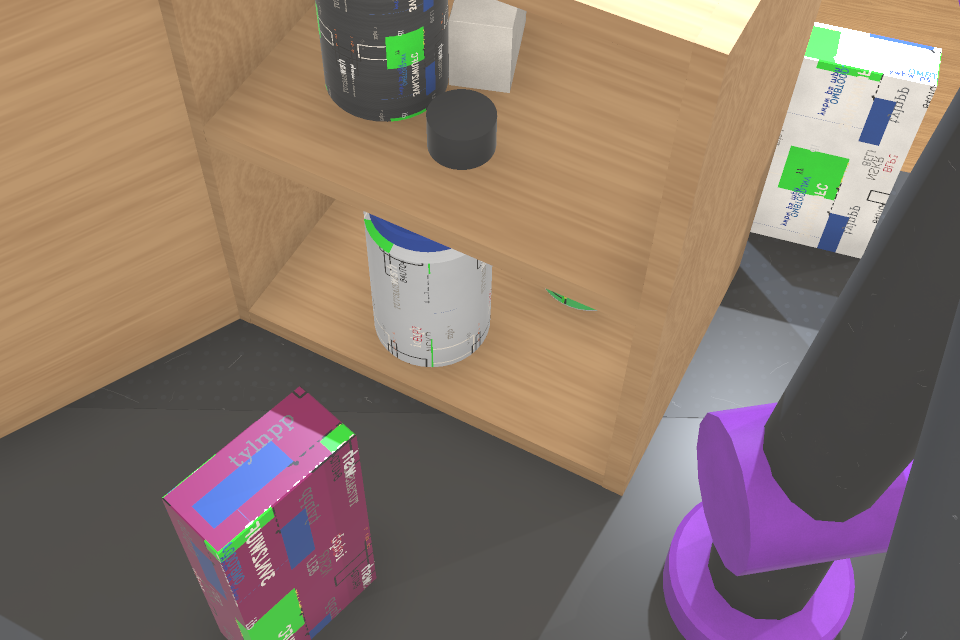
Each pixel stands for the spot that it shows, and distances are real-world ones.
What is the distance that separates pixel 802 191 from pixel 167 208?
1.467ft

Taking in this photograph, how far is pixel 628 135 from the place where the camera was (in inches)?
28.42

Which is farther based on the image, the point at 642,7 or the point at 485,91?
the point at 485,91

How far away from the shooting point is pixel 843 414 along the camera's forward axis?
523mm

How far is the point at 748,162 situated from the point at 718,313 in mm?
212

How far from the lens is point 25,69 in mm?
629

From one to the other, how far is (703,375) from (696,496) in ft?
0.313

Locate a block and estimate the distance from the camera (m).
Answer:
(484, 44), 0.712 m

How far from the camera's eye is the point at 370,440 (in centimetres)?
83.5

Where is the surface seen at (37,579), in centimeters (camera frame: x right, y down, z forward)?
(-27.9, 16.4, 77.5)

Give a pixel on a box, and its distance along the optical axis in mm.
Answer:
(278, 524), 619 mm

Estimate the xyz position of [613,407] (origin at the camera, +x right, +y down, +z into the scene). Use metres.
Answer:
(0.091, 0.059, 0.834)

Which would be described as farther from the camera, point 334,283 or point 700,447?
point 334,283

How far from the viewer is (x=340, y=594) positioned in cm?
74.6

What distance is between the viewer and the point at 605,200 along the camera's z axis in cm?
69.3

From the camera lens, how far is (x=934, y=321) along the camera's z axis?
0.441 metres

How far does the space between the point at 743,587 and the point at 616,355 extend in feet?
0.678

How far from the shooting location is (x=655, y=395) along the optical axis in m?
0.751

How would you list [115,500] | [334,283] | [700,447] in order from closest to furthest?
[700,447] → [115,500] → [334,283]
